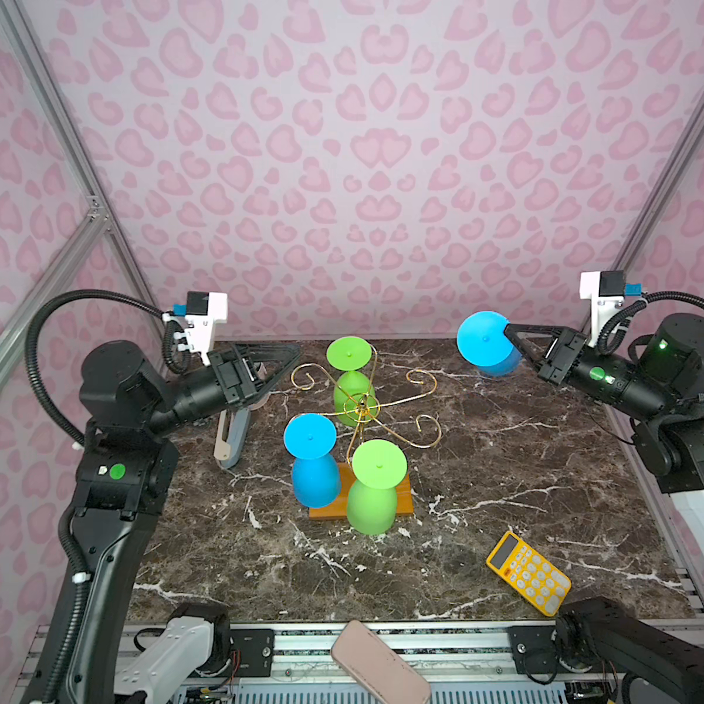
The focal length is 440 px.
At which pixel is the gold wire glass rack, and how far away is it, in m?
(365, 406), 0.687 m
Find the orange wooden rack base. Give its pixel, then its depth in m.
(404, 496), 0.918 m
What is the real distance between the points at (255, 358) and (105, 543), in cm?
25.6
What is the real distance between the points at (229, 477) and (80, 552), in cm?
56.6
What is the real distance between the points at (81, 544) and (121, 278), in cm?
81.4
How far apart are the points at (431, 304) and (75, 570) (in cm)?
98.5
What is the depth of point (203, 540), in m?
0.88
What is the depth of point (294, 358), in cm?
51.0
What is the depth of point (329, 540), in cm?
87.8
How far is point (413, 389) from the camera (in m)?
1.11
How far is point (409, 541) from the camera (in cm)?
87.5
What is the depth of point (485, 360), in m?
0.60
